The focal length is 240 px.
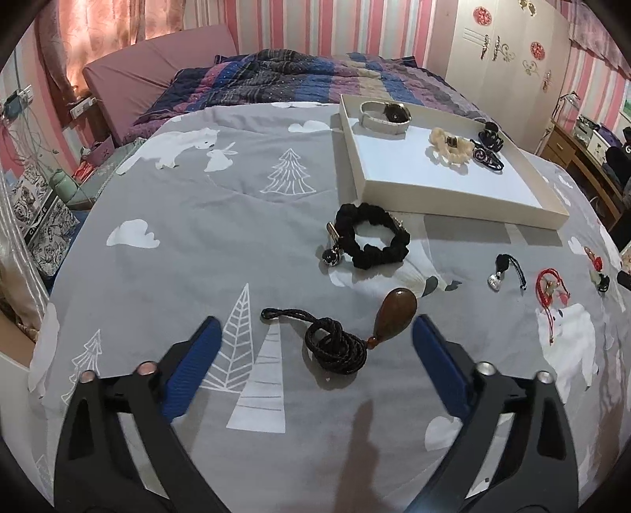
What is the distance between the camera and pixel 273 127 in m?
0.312

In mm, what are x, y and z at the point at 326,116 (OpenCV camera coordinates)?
(18, -209, 338)

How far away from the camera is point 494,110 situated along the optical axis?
5.717ft

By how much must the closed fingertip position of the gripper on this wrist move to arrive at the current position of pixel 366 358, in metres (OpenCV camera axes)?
(0.031, 0.030, 0.004)

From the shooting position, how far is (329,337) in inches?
5.67

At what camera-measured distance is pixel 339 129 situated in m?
0.312

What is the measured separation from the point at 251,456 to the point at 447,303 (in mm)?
173

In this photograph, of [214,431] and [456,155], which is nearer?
[214,431]

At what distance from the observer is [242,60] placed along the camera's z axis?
145.1 cm

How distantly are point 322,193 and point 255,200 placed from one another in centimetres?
6.3

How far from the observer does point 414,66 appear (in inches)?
76.73

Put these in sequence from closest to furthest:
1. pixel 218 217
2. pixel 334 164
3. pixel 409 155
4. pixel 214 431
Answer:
pixel 214 431 → pixel 218 217 → pixel 334 164 → pixel 409 155

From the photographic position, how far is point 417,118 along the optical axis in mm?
341

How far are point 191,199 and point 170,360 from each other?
0.192 metres

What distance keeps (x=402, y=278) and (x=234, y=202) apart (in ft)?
0.538

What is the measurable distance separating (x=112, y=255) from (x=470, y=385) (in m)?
0.277

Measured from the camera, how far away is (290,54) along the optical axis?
4.293 feet

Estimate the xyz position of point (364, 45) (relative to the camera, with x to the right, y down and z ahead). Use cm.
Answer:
(53.9, -226.8, 193.2)

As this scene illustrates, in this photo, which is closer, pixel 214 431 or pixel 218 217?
pixel 214 431

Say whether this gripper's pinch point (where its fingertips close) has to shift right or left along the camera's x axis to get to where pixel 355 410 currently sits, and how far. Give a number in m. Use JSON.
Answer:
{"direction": "right", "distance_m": 0.024}

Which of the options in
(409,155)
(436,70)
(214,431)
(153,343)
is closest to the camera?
(214,431)

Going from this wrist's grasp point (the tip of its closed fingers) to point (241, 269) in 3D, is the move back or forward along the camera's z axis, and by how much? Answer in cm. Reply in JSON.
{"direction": "forward", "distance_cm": 4.7}

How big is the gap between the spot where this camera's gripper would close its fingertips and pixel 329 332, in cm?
2.2

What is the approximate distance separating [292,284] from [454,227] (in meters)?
0.165

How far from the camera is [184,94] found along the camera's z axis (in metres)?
1.080

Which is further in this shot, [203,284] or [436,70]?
[436,70]

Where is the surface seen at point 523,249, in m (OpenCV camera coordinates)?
(0.234, -0.002, 0.201)
